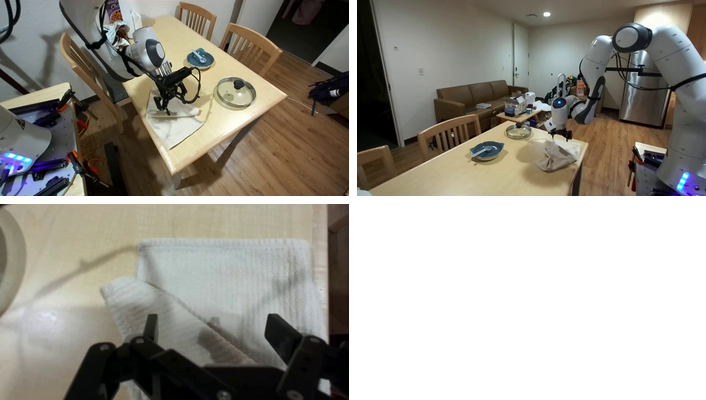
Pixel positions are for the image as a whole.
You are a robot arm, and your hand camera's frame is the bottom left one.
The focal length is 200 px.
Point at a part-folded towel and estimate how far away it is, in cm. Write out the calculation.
Location: (226, 275)
Opposite edges: (105, 303), (321, 304)
Span in pixels = sqrt((321 - 105)**2 + (304 - 303)**2) = 216 px
Actual span ~ 25.0 cm
Depth = focal length * actual span / span in pixels = 200 * 25.0 / 216 = 23.1 cm
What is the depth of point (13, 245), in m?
0.271
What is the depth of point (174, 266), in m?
0.249
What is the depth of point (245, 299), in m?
0.240
